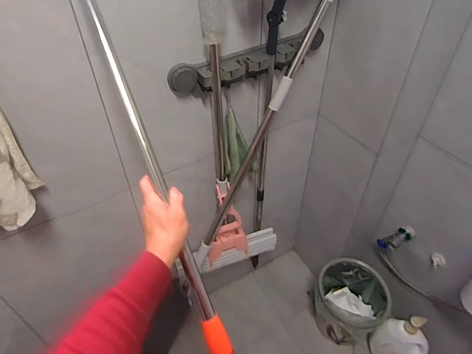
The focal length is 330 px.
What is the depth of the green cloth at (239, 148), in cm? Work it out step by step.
Endpoints: (228, 104), (232, 180)
Real span: about 20.2 cm
Span in pixels = sqrt((232 - 228)^2 + (180 - 104)^2) = 76 px
Distance from the camera = focal length * real span / span in pixels = 330 * 20.2 / 76 = 87.7 cm
